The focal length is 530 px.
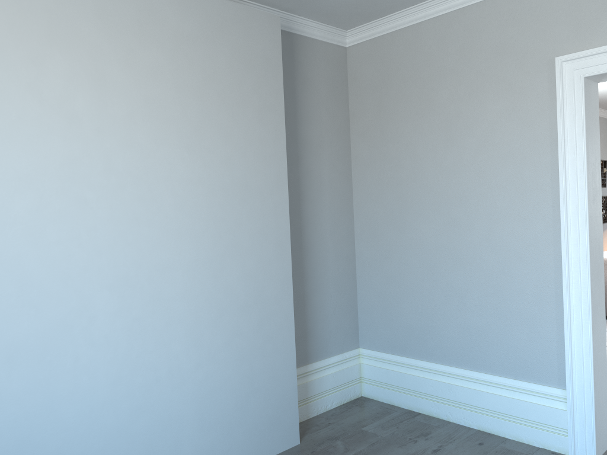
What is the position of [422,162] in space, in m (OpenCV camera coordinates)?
(0.80, -0.42, 3.56)

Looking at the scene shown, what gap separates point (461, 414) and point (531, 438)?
0.45 meters

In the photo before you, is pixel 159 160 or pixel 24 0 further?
pixel 159 160

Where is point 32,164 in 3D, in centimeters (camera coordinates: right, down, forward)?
(-113, -25, 219)

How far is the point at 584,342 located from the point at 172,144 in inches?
95.7

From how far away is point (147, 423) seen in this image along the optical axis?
2.53 meters

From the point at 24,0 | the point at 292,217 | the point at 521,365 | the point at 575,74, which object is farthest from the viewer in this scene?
the point at 292,217

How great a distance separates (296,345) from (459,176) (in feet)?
5.12

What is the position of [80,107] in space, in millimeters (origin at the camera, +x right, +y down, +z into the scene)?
(-989, -518, 2337)

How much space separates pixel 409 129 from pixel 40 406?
2714 millimetres

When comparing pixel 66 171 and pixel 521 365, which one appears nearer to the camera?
pixel 66 171

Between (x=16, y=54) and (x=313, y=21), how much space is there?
2.05m

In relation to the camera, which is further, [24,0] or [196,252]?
[196,252]

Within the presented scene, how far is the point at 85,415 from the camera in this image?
2.33 meters

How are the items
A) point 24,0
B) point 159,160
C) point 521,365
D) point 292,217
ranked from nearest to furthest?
point 24,0 → point 159,160 → point 521,365 → point 292,217

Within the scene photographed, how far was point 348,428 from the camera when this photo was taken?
3.42m

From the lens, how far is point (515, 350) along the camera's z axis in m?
3.15

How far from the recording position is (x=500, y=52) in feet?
10.3

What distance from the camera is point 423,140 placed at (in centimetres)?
354

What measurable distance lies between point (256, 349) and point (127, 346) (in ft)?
2.58

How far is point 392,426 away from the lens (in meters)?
3.41

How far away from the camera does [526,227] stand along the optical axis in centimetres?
307

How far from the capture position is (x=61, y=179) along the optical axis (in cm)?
227
